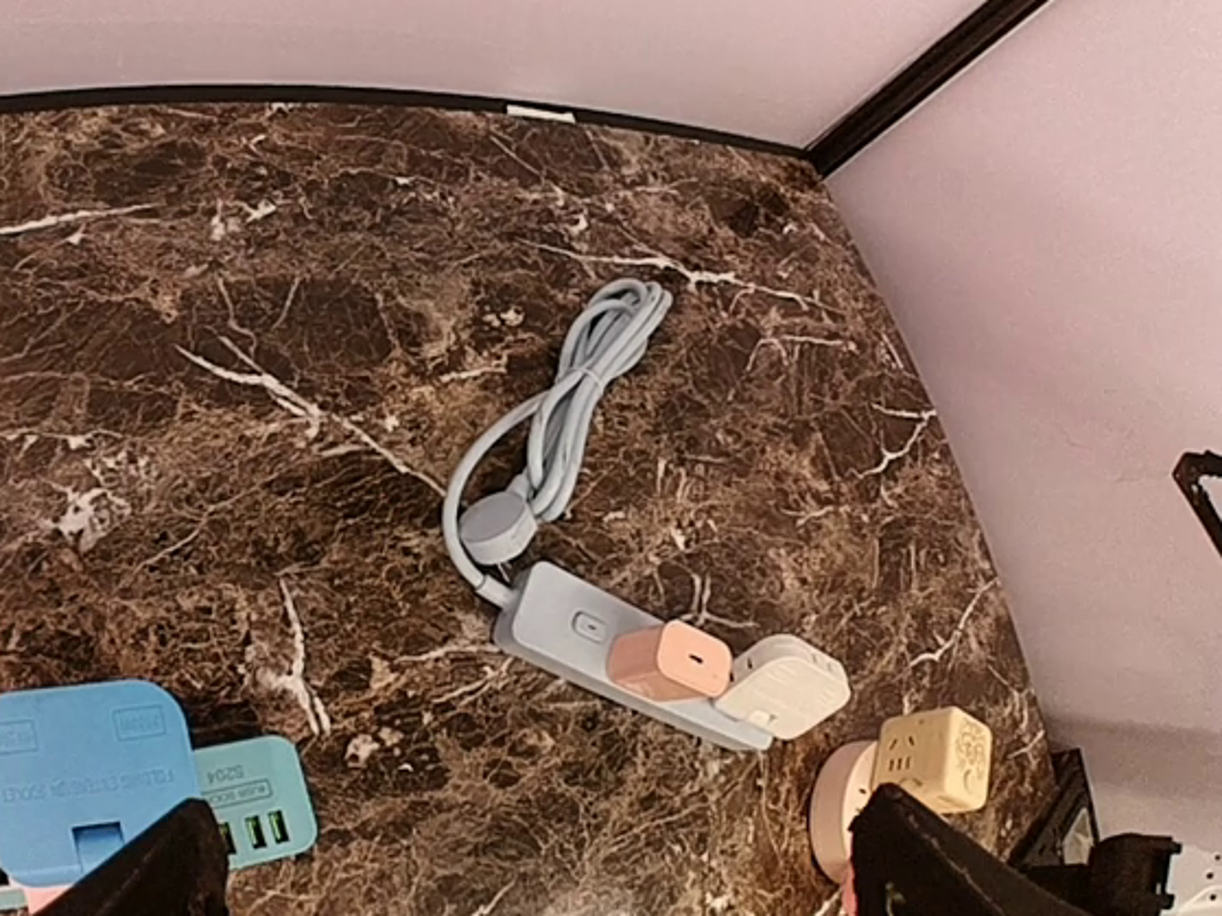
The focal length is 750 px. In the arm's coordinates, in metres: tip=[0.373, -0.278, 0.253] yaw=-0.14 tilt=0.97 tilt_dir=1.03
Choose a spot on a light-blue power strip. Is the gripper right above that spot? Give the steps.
Light-blue power strip: pixel (254, 794)
Going straight down, the gripper lands at: (274, 795)
Gap right in the image ≈ -0.008 m
Gap up in the image ≈ 0.000 m
Image right, in the arm's axes = (cos(yaw), sin(yaw)) = (cos(-0.14), sin(-0.14)) = (0.990, -0.140)
Image up, in the arm's axes = (-sin(yaw), cos(yaw)) = (0.140, 0.990)
Move = gap right × image right + gap up × image up = -0.008 × (0.990, -0.140) + 0.000 × (0.140, 0.990) = (-0.008, 0.001) m
Goal = tip + move = (0.373, -0.278) + (-0.008, 0.001) = (0.365, -0.277) m
Length of the move = √((-0.008)² + 0.001²) = 0.008 m
Lined up (within 0.02 m)? 0.008 < 0.02, so yes
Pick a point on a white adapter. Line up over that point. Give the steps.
White adapter: pixel (790, 687)
Going straight down, the gripper lands at: (274, 795)
Gap right in the image ≈ 0.245 m
Gap up in the image ≈ 0.049 m
Image right, in the arm's axes = (cos(yaw), sin(yaw)) = (cos(-0.14), sin(-0.14)) = (0.990, -0.140)
Image up, in the arm's axes = (-sin(yaw), cos(yaw)) = (0.140, 0.990)
Move = gap right × image right + gap up × image up = 0.245 × (0.990, -0.140) + 0.049 × (0.140, 0.990) = (0.249, 0.014) m
Goal = tip + move = (0.373, -0.278) + (0.249, 0.014) = (0.622, -0.264) m
Length of the move = √(0.249² + 0.014²) = 0.249 m
Lined up before the move (within 0.02 m)? 0.249 ≥ 0.02, so no
